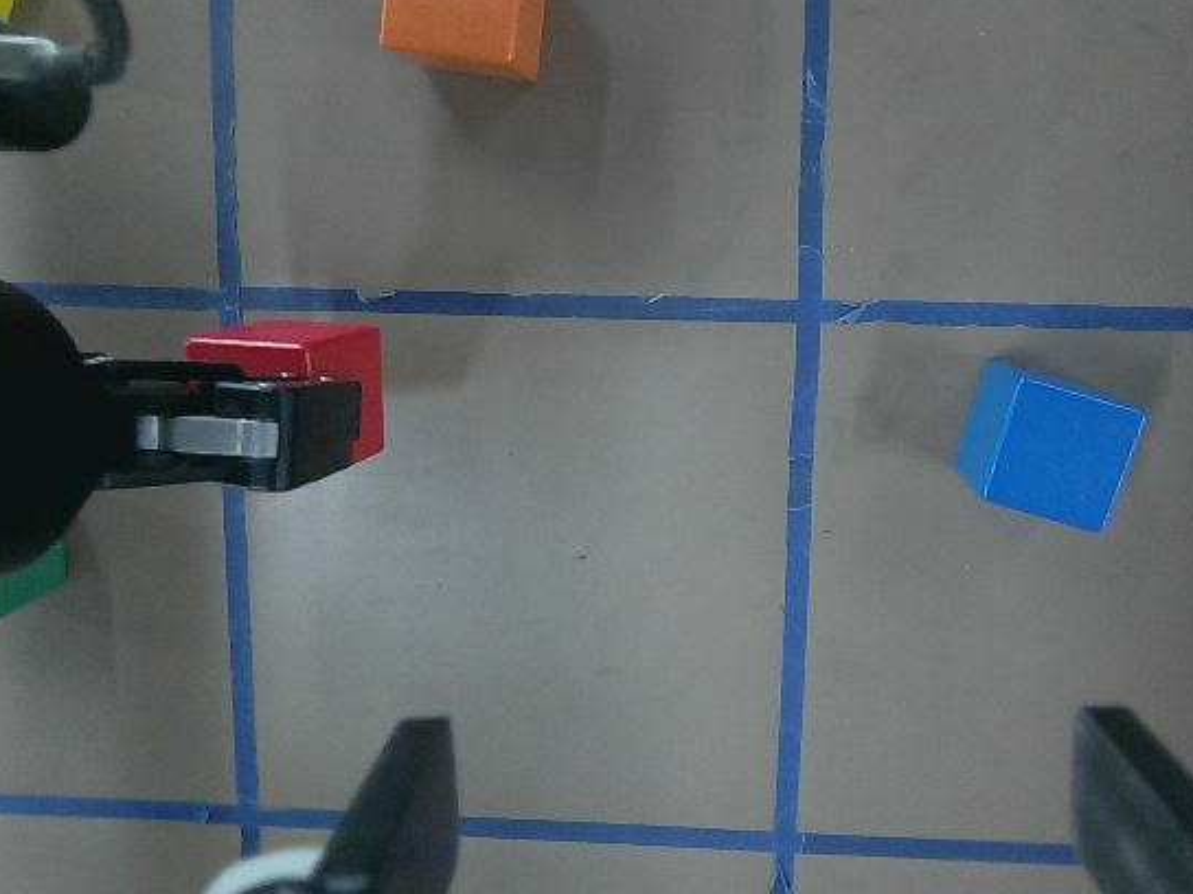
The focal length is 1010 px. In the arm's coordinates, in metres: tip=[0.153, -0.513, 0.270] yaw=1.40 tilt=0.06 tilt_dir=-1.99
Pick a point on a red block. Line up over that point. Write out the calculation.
Red block: pixel (266, 347)
Spot straight below the gripper: (748, 453)
Error right in the picture: about -0.165 m
Error up in the picture: about 0.053 m
Picture right, in the arm's axes = (cos(yaw), sin(yaw)) = (cos(1.40), sin(1.40)) = (0.170, 0.985)
Picture up, in the arm's axes = (-sin(yaw), cos(yaw)) = (-0.985, 0.170)
Move = error right * picture right + error up * picture up = -0.165 * (0.170, 0.985) + 0.053 * (-0.985, 0.170) = (-0.080, -0.154) m
New position = tip + move = (0.153, -0.513) + (-0.080, -0.154) = (0.073, -0.667) m
Distance to move = sqrt((-0.080)^2 + (-0.154)^2) = 0.174 m
Lined up already (within 0.02 m)? 0.174 >= 0.02, so no
